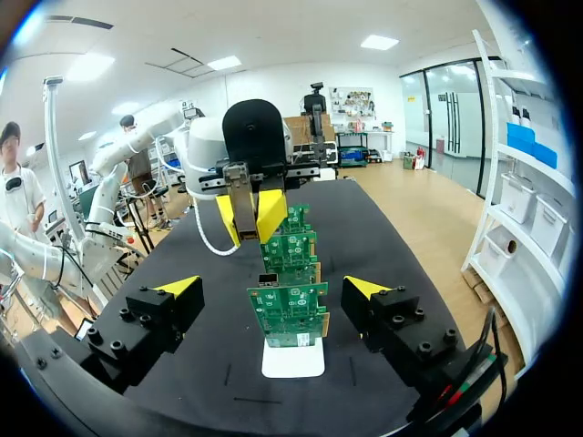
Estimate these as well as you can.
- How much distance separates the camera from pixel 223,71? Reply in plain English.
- Around 3.35 metres.
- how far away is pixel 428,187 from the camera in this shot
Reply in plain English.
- Looks like 2.34 metres.
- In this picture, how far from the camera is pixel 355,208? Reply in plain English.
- Pixel 355,208 sits about 0.56 metres away.
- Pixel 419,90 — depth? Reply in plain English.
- The camera is 2.71 metres from pixel 419,90.
